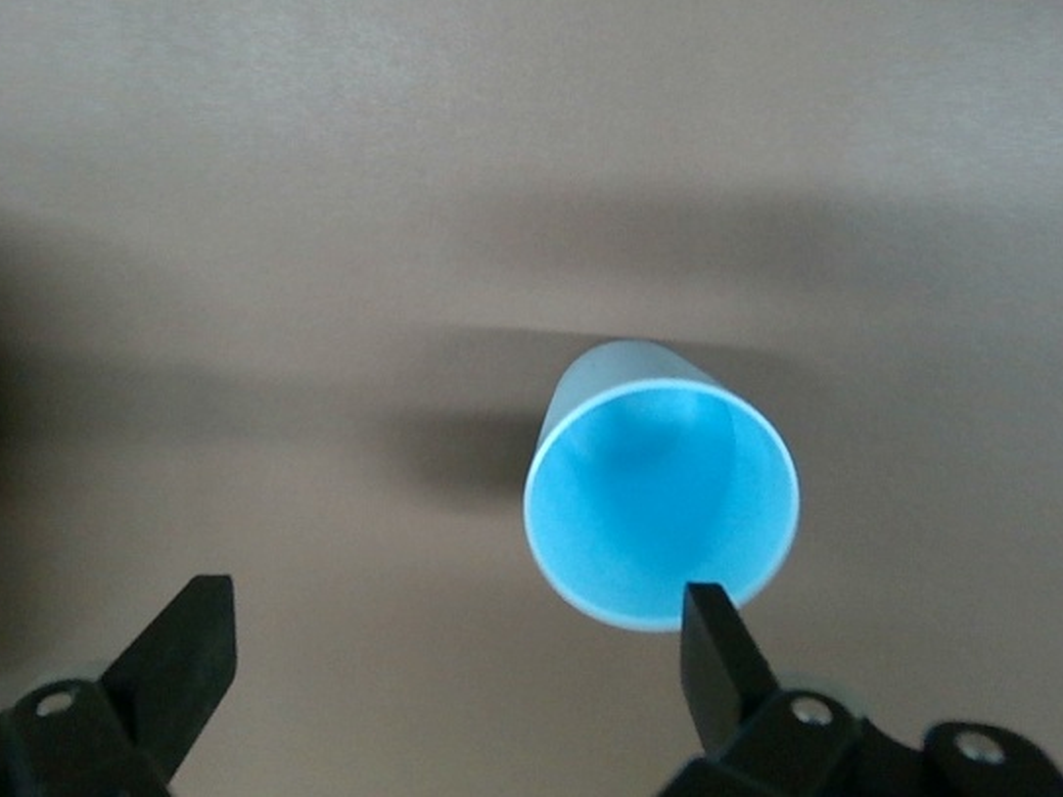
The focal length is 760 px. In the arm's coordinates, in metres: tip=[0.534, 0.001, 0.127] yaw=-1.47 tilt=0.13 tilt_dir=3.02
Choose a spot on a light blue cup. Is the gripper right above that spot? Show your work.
Light blue cup: at (660, 478)
Going straight down, the gripper lands at: (490, 421)
Error right in the image ≈ 0.064 m
Error up in the image ≈ -0.021 m
Image right, in the arm's axes = (cos(yaw), sin(yaw)) = (cos(-1.47), sin(-1.47)) = (0.101, -0.995)
Image up, in the arm's axes = (-sin(yaw), cos(yaw)) = (0.995, 0.101)
Move = error right × image right + error up × image up = 0.064 × (0.101, -0.995) + (-0.021) × (0.995, 0.101) = (-0.014, -0.066) m
Target = tip + move = (0.534, 0.001) + (-0.014, -0.066) = (0.520, -0.065) m
Distance to move = √((-0.014)² + (-0.066)²) = 0.067 m
Lined up (within 0.02 m)? 0.067 ≥ 0.02, so no
